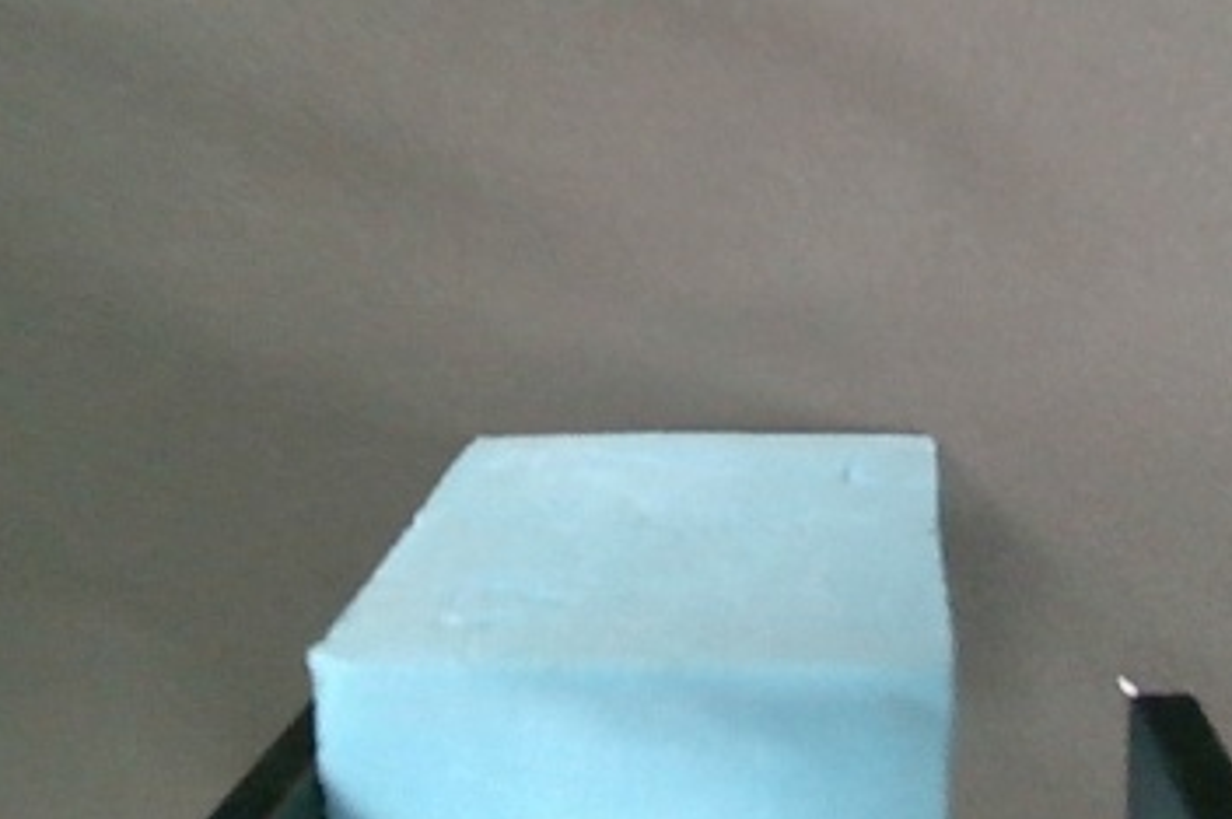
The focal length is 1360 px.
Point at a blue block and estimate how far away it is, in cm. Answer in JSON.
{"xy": [635, 687], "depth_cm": 12.7}
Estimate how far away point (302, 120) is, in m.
0.167
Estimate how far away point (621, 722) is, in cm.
12.8
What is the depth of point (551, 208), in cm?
17.0
